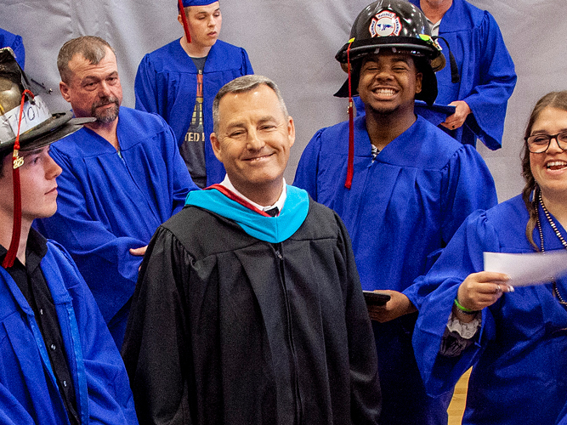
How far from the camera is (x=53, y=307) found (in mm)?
2231

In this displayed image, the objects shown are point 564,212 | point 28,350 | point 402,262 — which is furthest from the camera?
point 402,262

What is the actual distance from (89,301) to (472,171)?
4.93ft

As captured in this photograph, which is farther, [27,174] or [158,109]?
[158,109]

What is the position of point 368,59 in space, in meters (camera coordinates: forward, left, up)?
(3.32, -0.28, 0.51)

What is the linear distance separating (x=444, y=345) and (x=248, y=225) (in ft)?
1.99

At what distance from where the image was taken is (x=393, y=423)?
3.02m

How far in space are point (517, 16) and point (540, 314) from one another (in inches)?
152

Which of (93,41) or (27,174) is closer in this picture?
(27,174)

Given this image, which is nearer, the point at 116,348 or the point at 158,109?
the point at 116,348

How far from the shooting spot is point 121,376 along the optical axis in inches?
89.3

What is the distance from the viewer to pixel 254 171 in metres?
2.40

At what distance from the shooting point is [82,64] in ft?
12.1

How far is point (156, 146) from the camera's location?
376 centimetres

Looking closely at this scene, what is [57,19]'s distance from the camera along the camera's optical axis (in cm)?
587

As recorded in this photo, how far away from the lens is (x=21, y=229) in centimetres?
218

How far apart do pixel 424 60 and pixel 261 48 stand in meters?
2.91

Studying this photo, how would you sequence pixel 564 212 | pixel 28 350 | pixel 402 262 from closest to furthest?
pixel 28 350, pixel 564 212, pixel 402 262

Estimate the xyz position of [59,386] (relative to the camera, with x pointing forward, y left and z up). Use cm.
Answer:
(214, 50, -39)

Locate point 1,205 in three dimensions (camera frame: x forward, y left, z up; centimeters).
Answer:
(217, 64, 2)

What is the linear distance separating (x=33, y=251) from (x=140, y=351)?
0.37 meters

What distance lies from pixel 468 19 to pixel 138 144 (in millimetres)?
2423

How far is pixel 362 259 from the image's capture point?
3382 mm
